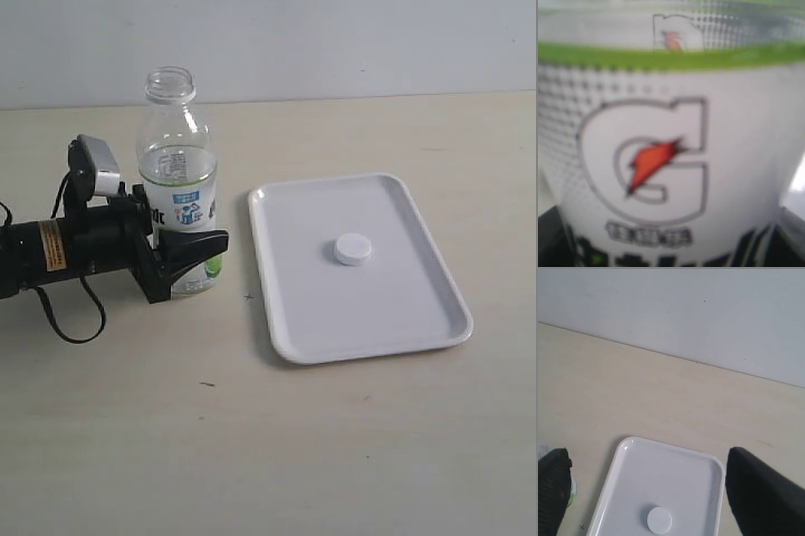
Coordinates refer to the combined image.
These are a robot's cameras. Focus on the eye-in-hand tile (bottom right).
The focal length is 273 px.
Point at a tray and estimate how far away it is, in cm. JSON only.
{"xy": [680, 472], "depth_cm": 48.7}
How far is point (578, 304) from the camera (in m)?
0.611
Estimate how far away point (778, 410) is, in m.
0.535
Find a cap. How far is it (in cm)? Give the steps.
Position in the image: (659, 521)
Endpoints: (647, 520), (671, 520)
Size in the image = 671 - 647 = 24 px
Physical size ≈ 3.9 cm
Distance from the camera = focal length × physical size / size in the image = 273 × 3.9 / 24 = 44.4 cm
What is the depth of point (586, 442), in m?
0.537
